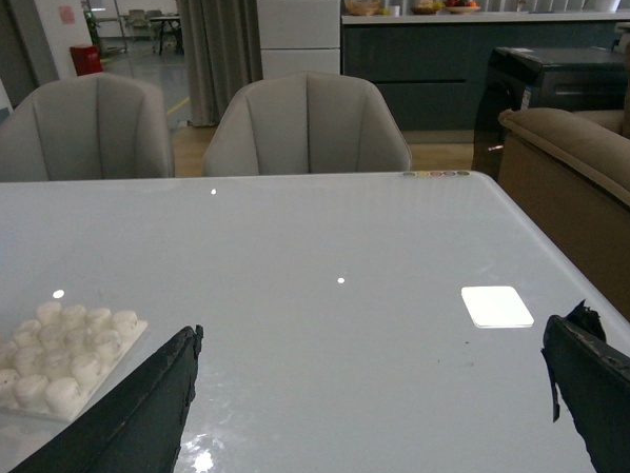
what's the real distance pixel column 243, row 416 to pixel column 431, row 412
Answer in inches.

6.7 in

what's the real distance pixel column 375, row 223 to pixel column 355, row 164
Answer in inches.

15.2 in

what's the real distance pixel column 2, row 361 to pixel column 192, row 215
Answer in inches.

15.0 in

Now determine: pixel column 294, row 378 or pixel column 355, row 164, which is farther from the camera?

pixel column 355, row 164

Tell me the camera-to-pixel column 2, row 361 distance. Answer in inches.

16.2 in

